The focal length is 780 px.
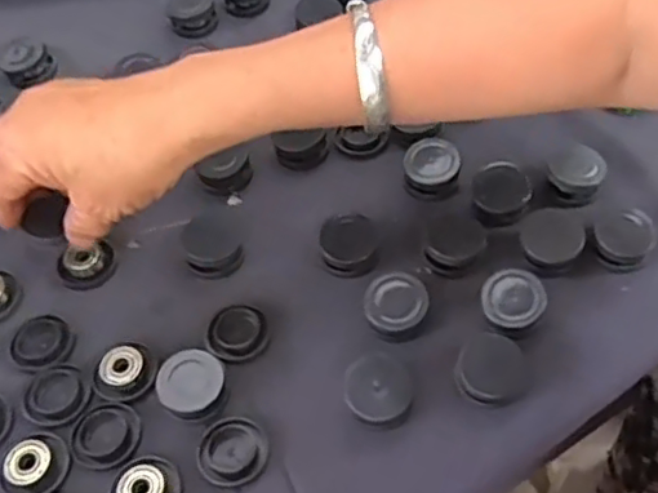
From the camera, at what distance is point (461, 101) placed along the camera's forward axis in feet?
1.18

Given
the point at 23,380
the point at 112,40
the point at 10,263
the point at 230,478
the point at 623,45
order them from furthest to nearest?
1. the point at 112,40
2. the point at 10,263
3. the point at 23,380
4. the point at 230,478
5. the point at 623,45

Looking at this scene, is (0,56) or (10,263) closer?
(10,263)

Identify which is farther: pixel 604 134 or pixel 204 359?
pixel 604 134

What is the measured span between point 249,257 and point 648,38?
9.47 inches

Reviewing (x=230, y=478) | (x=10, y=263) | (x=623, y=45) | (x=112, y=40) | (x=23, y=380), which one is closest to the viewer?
(x=623, y=45)

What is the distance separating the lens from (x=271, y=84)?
34.3 cm

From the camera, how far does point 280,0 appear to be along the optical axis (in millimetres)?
577

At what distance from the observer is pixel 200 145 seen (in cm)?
35.4

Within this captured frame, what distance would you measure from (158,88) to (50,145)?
5.4 centimetres

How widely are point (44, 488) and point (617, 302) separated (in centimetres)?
30.7

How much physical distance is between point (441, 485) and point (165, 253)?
0.20 meters

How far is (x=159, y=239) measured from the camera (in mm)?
461

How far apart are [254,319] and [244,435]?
6.5cm

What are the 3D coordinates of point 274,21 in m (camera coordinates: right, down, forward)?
(-0.040, -0.165, 0.575)

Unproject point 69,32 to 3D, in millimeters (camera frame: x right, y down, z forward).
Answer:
(-185, -153, 570)

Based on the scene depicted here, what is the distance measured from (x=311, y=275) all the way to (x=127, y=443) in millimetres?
131

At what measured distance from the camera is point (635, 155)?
450mm

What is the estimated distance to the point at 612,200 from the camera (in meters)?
0.44

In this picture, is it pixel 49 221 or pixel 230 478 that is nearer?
pixel 230 478

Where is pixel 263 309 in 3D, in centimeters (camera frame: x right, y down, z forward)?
(-3.5, 3.4, 42.7)

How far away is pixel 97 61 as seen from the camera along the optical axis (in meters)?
0.56

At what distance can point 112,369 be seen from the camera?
40.4cm
